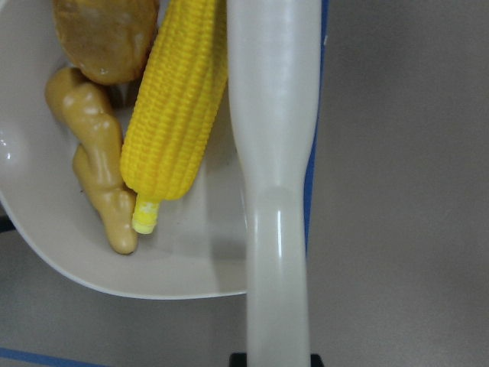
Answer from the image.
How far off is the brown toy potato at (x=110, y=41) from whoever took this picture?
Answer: 0.196 m.
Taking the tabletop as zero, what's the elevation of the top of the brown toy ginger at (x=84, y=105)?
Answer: 0.045 m.
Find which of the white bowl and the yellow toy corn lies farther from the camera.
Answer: The white bowl.
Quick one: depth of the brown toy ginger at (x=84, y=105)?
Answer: 0.223 m.
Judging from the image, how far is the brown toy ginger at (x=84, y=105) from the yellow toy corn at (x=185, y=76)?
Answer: 0.075 m.
